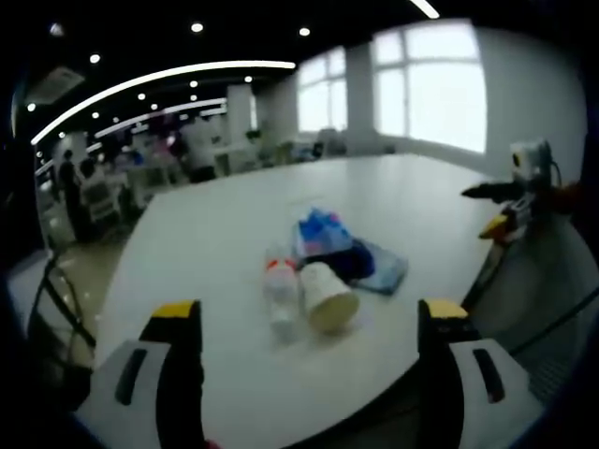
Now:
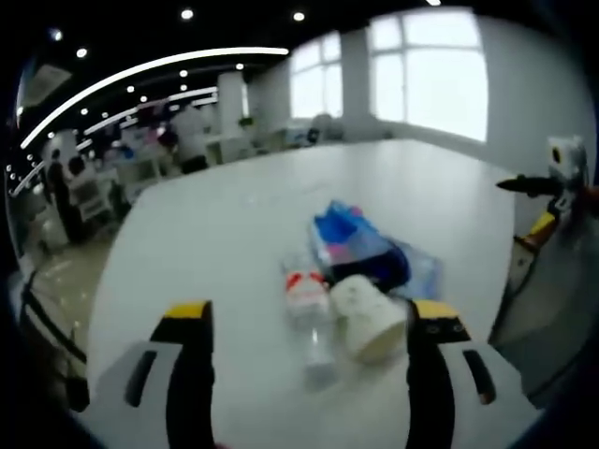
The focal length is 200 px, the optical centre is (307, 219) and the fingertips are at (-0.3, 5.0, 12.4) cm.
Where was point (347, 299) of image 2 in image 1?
[308, 277]
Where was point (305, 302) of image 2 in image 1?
[278, 279]
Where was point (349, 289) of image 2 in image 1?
[311, 271]
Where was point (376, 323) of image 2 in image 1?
[324, 292]
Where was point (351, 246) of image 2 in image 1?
[322, 243]
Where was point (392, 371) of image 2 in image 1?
[346, 341]
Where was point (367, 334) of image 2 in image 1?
[316, 300]
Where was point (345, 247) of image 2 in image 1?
[318, 244]
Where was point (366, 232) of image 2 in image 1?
[332, 231]
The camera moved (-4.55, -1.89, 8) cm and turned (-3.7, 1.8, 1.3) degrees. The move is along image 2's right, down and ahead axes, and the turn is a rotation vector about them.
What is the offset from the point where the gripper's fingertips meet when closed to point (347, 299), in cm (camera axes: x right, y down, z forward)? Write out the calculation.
Same point in image 1: (308, 277)
Lens distortion: too large to triangulate
Depth ≈ 18.5 cm
Right of the camera ≈ 4.0 cm
Down from the camera ≈ 8.0 cm
From the fingertips = (right, down, depth) - fingertips = (4.0, 8.0, 18.5) - (-0.3, 5.0, 12.4) = (4.3, 3.0, 6.1) cm
Would the fingertips close on that exact spot? no
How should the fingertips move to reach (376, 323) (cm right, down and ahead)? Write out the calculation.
Same point in image 1: (324, 292)
Lens distortion: too large to triangulate
Depth ≈ 14.8 cm
Right of the camera ≈ 5.9 cm
Down from the camera ≈ 8.9 cm
From the fingertips = (right, down, depth) - fingertips = (5.9, 8.9, 14.8) - (-0.3, 5.0, 12.4) = (6.2, 3.9, 2.4) cm
Would the fingertips close on that exact spot? no
